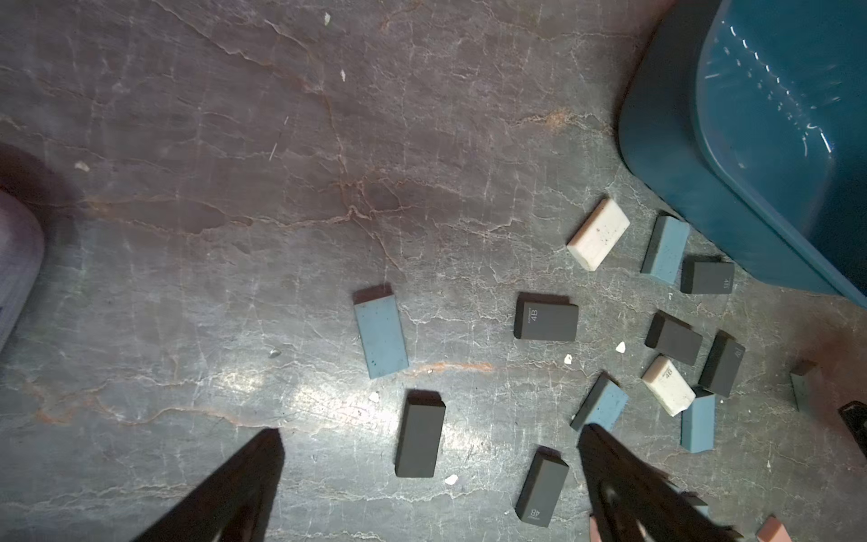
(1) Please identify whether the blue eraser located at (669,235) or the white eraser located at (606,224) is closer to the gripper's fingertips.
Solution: the white eraser
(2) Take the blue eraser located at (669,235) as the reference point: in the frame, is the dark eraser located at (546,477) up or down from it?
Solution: down
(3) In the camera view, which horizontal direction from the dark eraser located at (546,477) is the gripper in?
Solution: left
